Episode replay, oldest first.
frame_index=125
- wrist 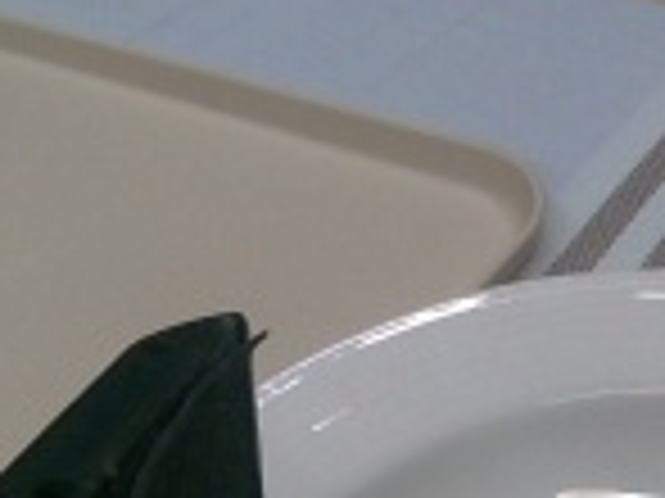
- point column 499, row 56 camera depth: 14.7in
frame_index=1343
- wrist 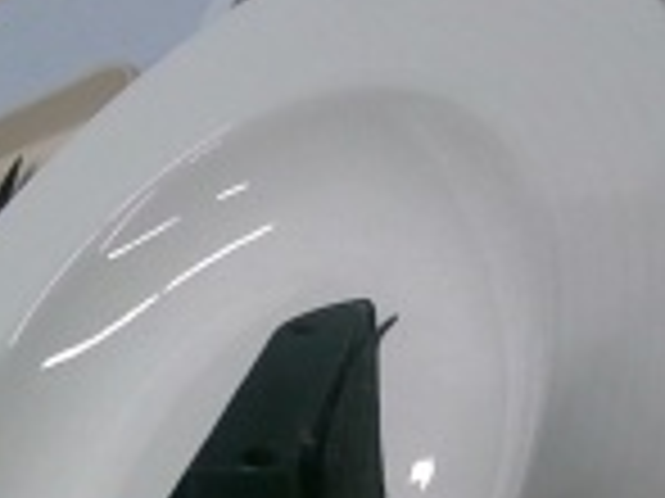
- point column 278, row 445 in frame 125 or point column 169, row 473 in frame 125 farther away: point column 278, row 445 in frame 125
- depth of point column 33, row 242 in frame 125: 12.5in
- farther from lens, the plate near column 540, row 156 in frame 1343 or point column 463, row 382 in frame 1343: point column 463, row 382 in frame 1343
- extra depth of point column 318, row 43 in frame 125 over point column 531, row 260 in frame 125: 5.3in
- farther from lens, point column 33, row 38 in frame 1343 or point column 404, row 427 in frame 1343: point column 33, row 38 in frame 1343
